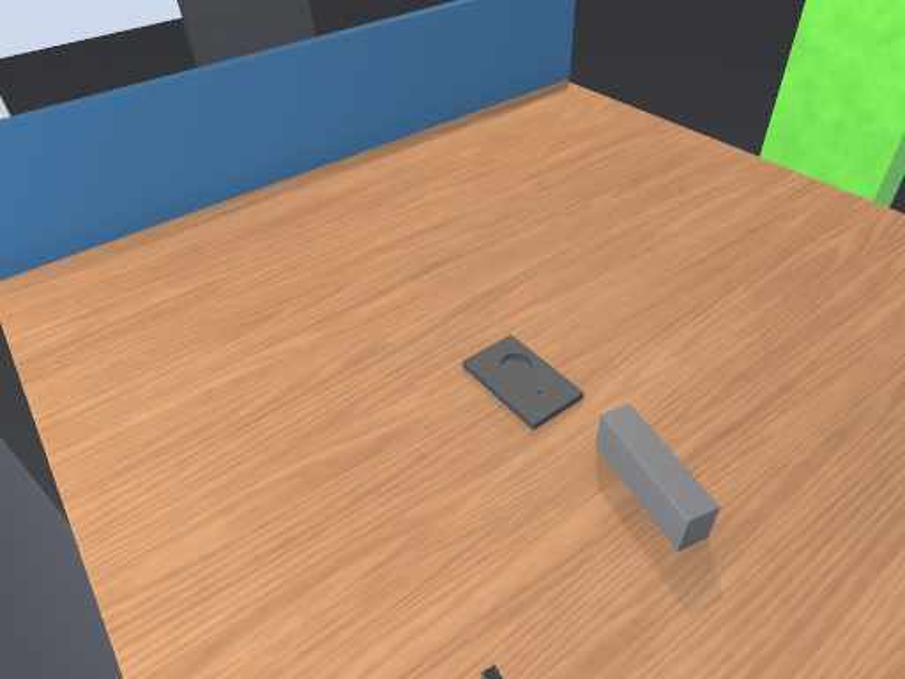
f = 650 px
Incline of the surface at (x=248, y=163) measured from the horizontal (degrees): 90°
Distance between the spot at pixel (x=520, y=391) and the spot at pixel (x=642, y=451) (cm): 14.4cm
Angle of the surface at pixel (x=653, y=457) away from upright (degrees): 90°
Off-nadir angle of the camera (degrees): 48°
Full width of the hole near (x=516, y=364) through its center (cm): 3.3cm
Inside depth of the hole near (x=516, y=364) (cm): 0.5cm
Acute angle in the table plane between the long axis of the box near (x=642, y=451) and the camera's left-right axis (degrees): 67°
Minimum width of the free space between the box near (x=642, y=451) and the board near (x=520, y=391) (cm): 4.9cm
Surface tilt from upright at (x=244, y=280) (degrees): 90°
